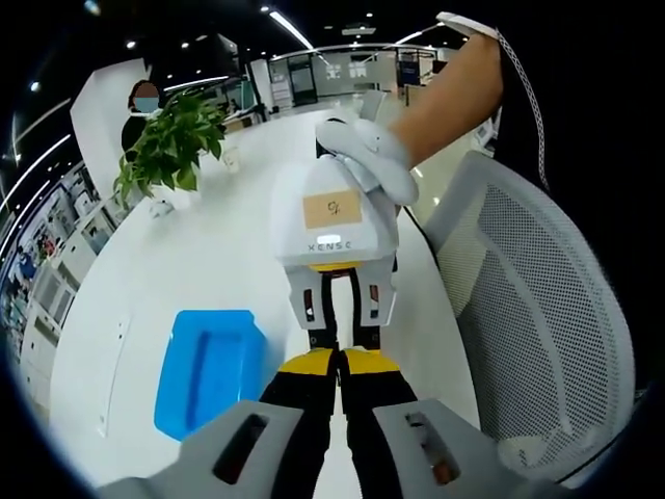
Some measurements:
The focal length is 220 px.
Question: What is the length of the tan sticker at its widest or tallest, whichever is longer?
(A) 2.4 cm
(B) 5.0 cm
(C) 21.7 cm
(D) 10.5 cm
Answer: (A)

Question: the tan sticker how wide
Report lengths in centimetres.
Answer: 1.4 cm

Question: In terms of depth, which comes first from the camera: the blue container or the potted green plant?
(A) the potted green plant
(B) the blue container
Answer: (B)

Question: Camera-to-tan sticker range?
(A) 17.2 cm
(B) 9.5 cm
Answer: (B)

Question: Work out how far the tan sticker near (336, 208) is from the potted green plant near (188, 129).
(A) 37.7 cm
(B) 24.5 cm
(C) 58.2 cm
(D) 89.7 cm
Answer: (C)

